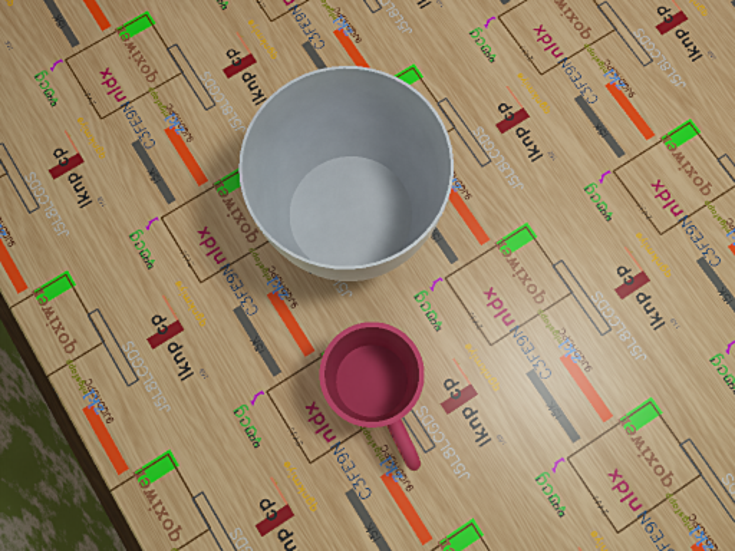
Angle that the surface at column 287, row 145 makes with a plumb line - 12 deg
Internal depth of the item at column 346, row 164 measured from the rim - 11.0 cm
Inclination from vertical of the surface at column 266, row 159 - 8 deg
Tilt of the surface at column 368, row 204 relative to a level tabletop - 0 deg
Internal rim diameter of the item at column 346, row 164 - 13.4 cm
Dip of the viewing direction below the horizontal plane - 78 deg
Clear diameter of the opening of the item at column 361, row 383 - 6.4 cm
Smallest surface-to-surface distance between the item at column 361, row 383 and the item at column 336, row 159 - 2.9 cm
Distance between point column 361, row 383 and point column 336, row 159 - 17.8 cm
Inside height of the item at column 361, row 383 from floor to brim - 6.0 cm
